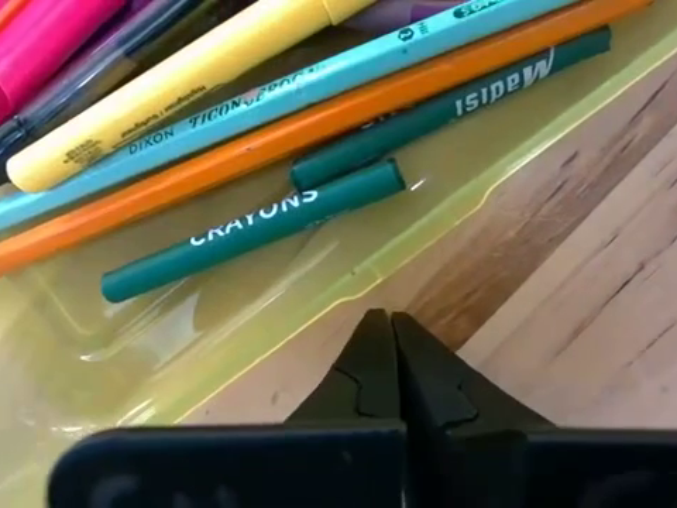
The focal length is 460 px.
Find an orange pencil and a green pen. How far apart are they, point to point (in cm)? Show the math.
Orange pencil: pixel (388, 93), depth ≈ 9.8 cm
Green pen: pixel (373, 184), depth ≈ 9.9 cm
Gap in the image plane ≈ 1.9 cm
Depth gap = 9.9 - 9.8 = 0.1 cm
Distance = √(gap in the image plane² + depth gap²) = √(1.9² + 0.1²) = 1.9 cm
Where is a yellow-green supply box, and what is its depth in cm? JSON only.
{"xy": [44, 364], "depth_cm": 12.3}
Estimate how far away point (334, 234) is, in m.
0.113
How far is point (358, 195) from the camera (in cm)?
10.0
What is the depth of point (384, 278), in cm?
11.1
